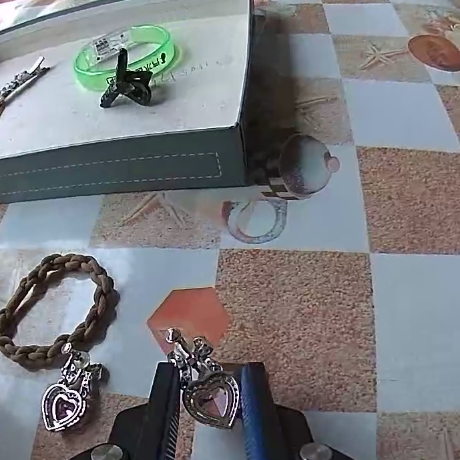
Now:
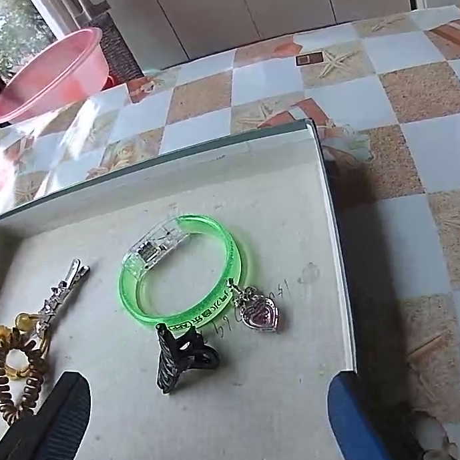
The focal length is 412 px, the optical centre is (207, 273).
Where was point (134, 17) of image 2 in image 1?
out of view
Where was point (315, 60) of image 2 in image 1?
out of view
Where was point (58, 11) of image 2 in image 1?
out of view
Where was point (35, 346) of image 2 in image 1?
out of view
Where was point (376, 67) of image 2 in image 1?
out of view
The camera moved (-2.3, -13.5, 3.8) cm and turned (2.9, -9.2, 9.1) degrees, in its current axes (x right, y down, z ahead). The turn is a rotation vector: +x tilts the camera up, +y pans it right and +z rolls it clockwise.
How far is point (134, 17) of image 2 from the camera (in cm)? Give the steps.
In image 1: out of view, so can't triangulate
Depth by eye ≈ 127.8 cm
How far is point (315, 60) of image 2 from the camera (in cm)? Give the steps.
In image 1: out of view, so can't triangulate
Depth by eye ≈ 32.5 cm
